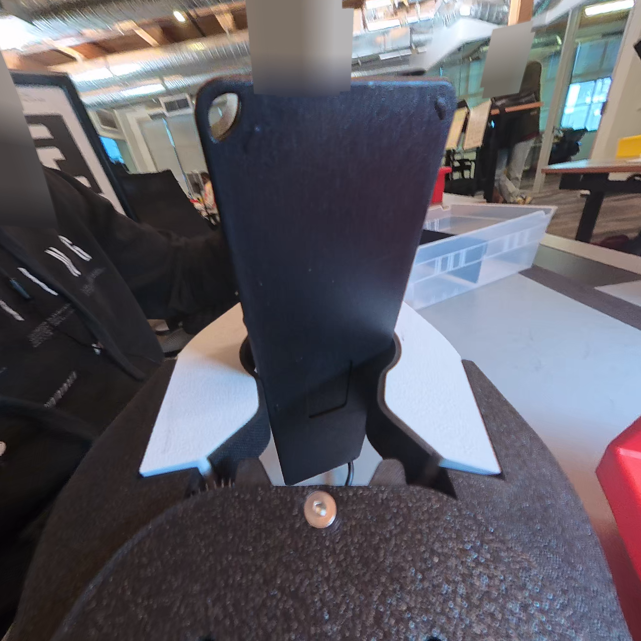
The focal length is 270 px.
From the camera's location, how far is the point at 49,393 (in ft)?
0.769

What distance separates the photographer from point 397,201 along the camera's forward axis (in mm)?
59

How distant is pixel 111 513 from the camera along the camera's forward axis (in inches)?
2.06

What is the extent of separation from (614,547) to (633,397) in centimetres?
14.4

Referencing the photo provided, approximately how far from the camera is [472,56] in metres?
4.810

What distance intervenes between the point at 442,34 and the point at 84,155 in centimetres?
636.9

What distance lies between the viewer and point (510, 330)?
336mm

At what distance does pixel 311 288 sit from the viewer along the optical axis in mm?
67

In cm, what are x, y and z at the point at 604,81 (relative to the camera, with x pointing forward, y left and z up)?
(391.0, -413.4, 346.8)

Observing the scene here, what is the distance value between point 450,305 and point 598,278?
0.233m

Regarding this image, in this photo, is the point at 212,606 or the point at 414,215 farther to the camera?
the point at 414,215

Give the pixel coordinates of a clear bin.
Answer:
(485, 249)

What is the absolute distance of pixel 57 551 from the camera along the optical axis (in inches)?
1.87

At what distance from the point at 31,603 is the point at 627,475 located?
0.724ft

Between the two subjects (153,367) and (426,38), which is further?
(426,38)

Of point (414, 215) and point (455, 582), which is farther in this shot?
point (414, 215)

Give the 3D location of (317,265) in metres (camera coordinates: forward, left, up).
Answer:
(0.064, 0.001, 0.013)

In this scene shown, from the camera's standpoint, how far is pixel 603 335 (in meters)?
0.302
